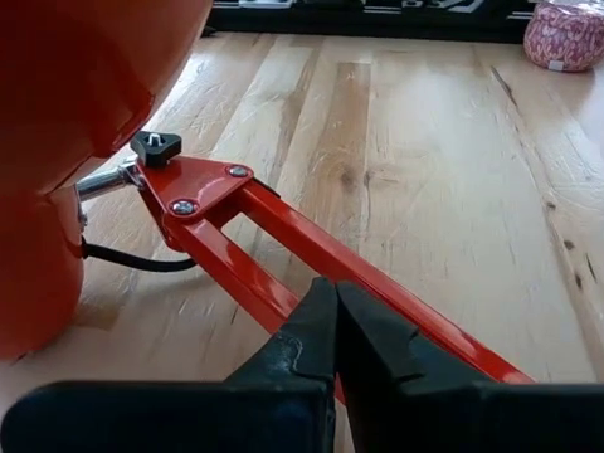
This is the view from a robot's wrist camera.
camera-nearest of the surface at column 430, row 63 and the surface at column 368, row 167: the surface at column 368, row 167
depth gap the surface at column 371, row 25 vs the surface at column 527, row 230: 15.7 cm
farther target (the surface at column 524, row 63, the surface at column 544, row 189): the surface at column 524, row 63
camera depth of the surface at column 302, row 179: 19.9 cm
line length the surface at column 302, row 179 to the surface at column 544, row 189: 11.5 cm
